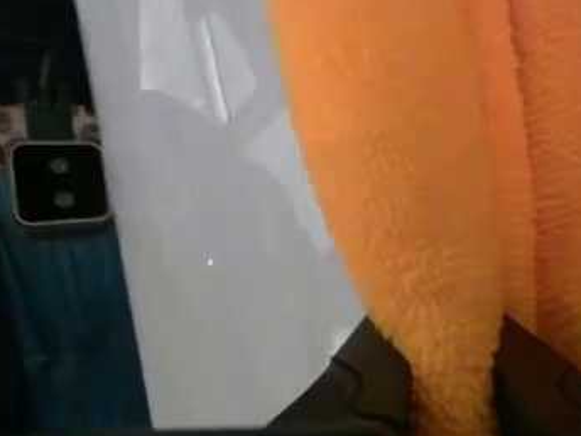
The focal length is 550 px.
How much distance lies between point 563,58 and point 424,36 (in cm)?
2.3

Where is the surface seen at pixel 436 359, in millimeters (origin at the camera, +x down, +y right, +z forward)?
(19, 20, 73)

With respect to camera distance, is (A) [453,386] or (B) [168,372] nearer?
(A) [453,386]

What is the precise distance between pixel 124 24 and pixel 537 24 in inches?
8.68

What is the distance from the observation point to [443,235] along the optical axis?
77 mm

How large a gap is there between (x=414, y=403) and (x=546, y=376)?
0.018 metres

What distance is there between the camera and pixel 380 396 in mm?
65

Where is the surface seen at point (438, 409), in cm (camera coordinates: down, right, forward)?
(2.6, 2.0, 7.2)

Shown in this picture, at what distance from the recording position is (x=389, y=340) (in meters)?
0.080

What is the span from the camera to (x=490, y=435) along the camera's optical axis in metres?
0.074

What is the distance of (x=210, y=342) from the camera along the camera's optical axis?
227mm

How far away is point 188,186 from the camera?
0.228 metres

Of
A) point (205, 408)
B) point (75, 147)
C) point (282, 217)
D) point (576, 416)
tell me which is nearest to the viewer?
point (576, 416)

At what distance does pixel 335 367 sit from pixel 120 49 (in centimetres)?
23.3

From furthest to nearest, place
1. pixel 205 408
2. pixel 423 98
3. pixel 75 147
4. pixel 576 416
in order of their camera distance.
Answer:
pixel 75 147, pixel 205 408, pixel 423 98, pixel 576 416

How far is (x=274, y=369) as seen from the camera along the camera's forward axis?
0.190 meters

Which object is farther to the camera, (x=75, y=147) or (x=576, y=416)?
(x=75, y=147)

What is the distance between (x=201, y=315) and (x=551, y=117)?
0.572ft

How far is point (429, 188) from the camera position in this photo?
0.078 meters

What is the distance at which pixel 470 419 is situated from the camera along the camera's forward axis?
0.235 ft

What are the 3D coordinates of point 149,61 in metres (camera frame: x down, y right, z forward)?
(-0.066, -0.058, 0.246)

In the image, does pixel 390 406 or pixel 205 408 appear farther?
pixel 205 408

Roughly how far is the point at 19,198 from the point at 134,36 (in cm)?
10.2
